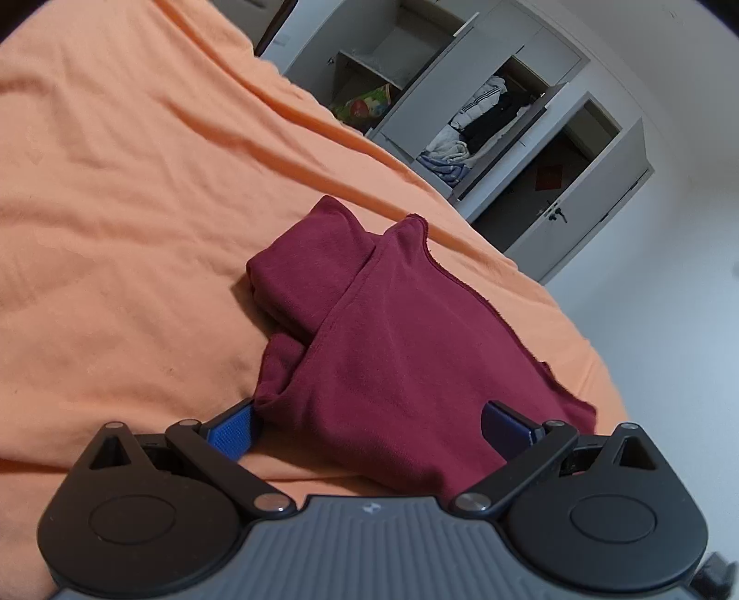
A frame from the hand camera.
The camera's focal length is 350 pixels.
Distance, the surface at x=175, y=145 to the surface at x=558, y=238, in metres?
2.655 metres
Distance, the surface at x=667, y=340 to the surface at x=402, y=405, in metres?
2.191 metres
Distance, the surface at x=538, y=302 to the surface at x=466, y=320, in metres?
0.506 metres
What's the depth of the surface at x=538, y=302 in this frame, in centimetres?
71.0 centimetres
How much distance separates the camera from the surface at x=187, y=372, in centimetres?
11.5 centimetres
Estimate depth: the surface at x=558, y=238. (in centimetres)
232.6 centimetres
